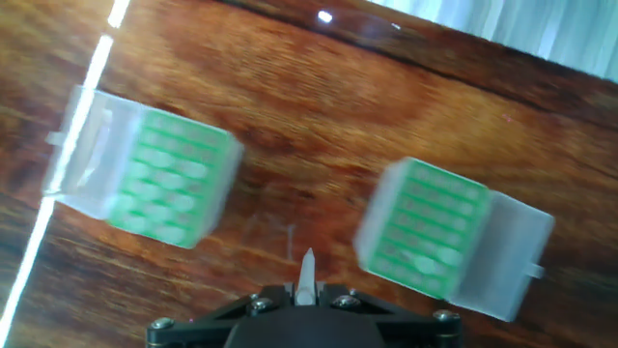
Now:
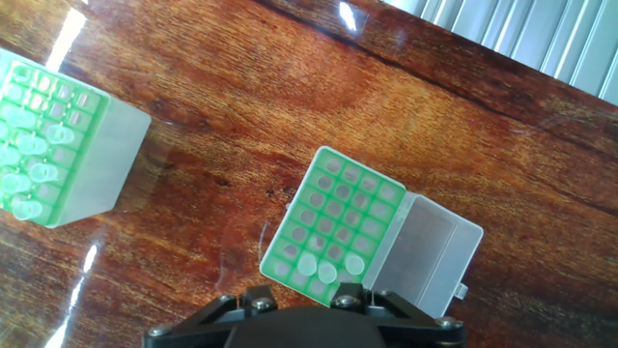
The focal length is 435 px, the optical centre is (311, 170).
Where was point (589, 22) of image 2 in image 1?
out of view
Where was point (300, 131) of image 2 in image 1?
[372, 144]
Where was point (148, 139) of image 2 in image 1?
[241, 164]
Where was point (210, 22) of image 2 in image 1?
[287, 58]
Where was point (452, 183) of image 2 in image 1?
[512, 177]
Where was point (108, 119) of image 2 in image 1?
[226, 152]
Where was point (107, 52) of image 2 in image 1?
[200, 92]
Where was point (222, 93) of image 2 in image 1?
[301, 117]
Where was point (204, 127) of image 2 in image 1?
[287, 148]
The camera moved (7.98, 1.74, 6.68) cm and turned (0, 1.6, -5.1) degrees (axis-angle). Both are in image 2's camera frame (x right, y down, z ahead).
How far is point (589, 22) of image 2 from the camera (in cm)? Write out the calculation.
Same point in image 1: out of view, so can't triangulate
Depth by eye ≈ 53.0 cm
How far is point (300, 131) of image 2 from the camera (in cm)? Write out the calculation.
Same point in image 1: (372, 144)
Lens distortion: small
Corrected for the turn = (372, 144) rotated by (0, -1.6, 5.1) degrees = (362, 149)
Shift in x = 362 - 300 = 62 px
Pixels from centre = 362 - 311 = 51 px
Depth = (focal length × move right - pixels from centre × move ahead) / shift = (435 × 7.98 - 51 × 6.68) / 62 = (3471.3 - 340.68) / 62 = 3130.62 / 62 = 50.5 cm
